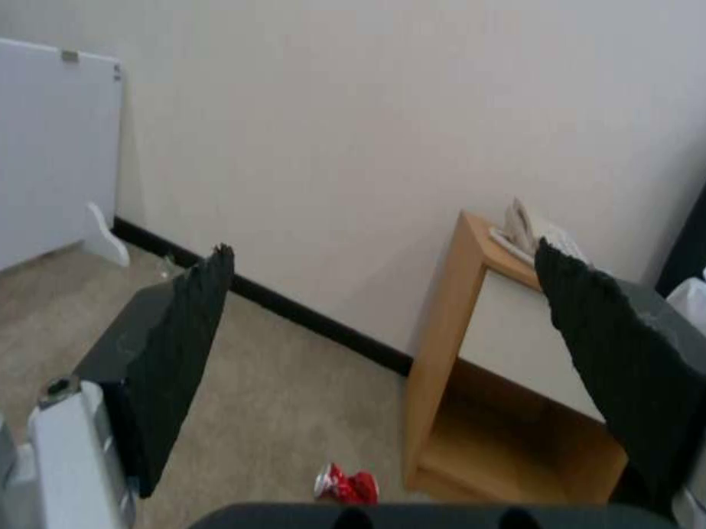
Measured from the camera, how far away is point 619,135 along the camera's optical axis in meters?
0.891

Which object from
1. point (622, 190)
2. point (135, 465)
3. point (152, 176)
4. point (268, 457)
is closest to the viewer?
point (135, 465)

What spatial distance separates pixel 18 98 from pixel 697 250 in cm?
159.1

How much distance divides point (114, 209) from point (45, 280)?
291mm

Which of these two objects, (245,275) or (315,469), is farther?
(245,275)

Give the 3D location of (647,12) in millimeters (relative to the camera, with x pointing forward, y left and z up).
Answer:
(821, -666, 428)

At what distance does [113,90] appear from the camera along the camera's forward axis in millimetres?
1047

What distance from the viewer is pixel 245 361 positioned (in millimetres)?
967

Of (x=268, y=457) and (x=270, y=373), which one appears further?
(x=270, y=373)

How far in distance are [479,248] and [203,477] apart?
619 mm

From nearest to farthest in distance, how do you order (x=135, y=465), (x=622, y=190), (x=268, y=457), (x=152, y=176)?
1. (x=135, y=465)
2. (x=268, y=457)
3. (x=622, y=190)
4. (x=152, y=176)

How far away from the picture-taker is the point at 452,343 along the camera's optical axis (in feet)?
2.450

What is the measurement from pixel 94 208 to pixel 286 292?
22.87 inches

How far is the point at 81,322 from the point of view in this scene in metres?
0.869

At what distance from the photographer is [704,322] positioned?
2.566ft

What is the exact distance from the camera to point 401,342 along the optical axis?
1133mm

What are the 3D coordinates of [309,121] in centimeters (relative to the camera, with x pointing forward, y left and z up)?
(101.0, 11.8, 29.4)

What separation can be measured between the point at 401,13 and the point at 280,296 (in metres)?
0.684

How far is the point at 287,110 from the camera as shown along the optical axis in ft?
3.321

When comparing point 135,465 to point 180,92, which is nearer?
point 135,465

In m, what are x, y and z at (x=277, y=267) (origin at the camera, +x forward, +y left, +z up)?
(1.136, 0.230, -0.008)

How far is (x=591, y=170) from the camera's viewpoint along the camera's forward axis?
921 millimetres

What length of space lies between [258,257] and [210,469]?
1.728 feet
